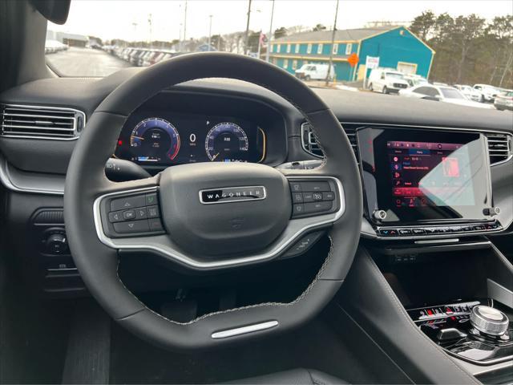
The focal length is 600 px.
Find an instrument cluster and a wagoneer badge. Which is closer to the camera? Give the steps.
Instrument cluster: pixel (188, 139), depth ≈ 106.5 cm
Wagoneer badge: pixel (232, 194), depth ≈ 79.3 cm
Depths: 79.3 < 106.5
Answer: wagoneer badge
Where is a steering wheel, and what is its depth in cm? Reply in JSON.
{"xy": [211, 208], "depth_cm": 77.6}
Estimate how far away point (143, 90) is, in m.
0.72
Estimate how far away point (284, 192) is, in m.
0.82
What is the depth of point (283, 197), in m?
0.81
